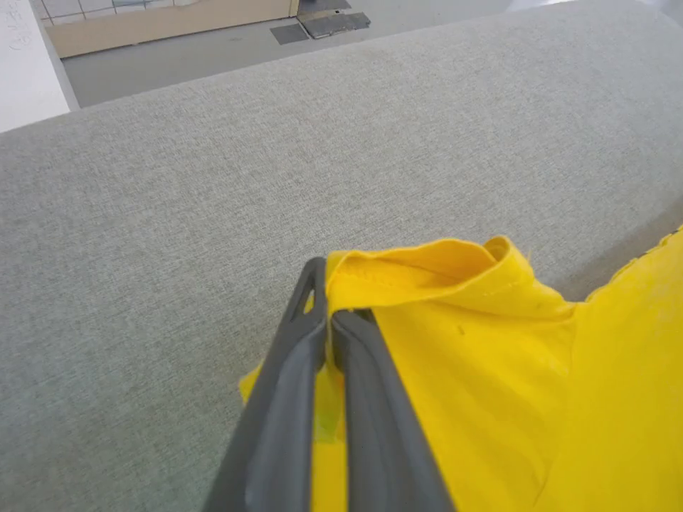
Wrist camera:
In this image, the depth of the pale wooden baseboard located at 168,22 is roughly 59.1 cm.
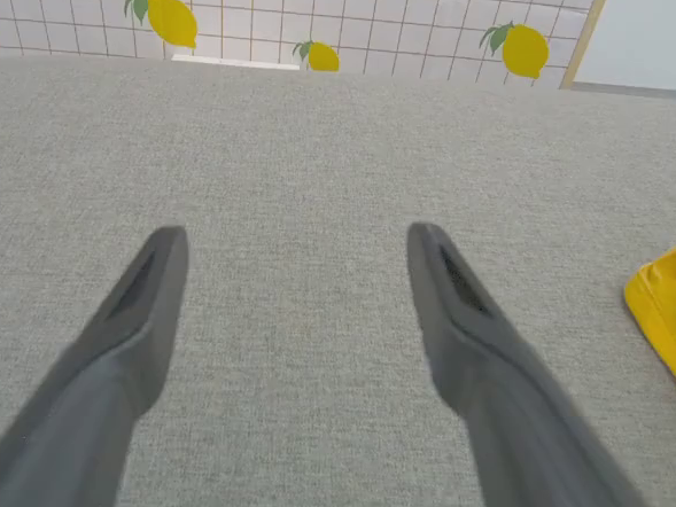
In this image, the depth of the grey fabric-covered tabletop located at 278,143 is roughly 33.5 cm.
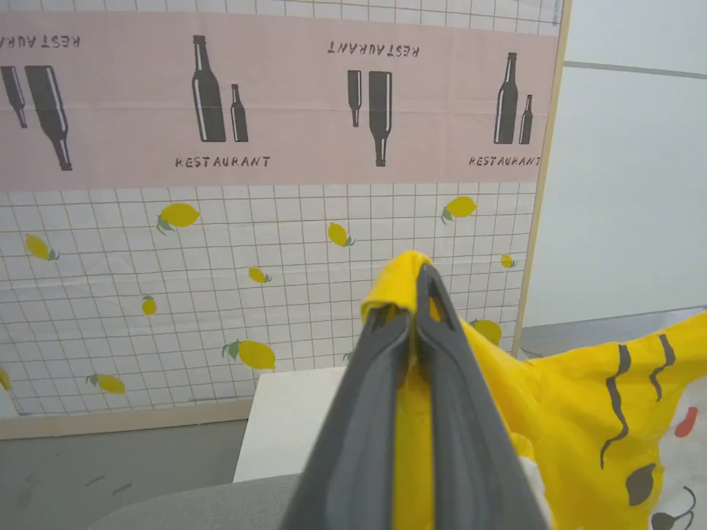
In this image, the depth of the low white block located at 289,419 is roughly 79.0 cm.
